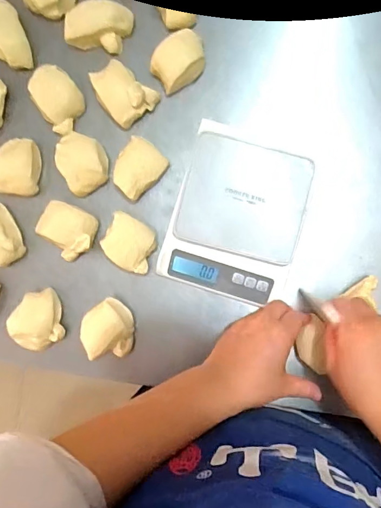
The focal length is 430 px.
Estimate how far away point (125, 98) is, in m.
0.488
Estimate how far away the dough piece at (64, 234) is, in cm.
49.7
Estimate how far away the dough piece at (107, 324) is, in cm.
50.6
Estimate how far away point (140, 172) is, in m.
0.485
